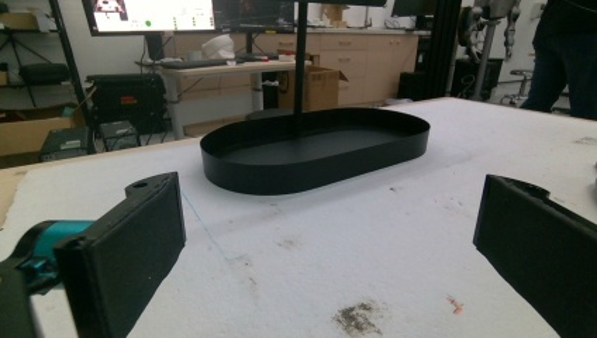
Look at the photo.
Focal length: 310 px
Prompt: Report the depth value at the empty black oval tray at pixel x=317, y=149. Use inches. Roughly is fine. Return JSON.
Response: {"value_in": 15}

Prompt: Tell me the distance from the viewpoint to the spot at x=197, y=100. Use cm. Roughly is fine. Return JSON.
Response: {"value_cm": 191}

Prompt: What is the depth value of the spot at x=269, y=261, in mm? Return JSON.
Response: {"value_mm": 194}

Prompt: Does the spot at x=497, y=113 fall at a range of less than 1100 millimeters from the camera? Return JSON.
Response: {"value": true}

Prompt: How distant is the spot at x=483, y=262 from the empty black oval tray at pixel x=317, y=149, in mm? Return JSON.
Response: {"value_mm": 228}

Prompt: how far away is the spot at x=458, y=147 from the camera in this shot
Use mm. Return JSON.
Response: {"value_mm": 400}

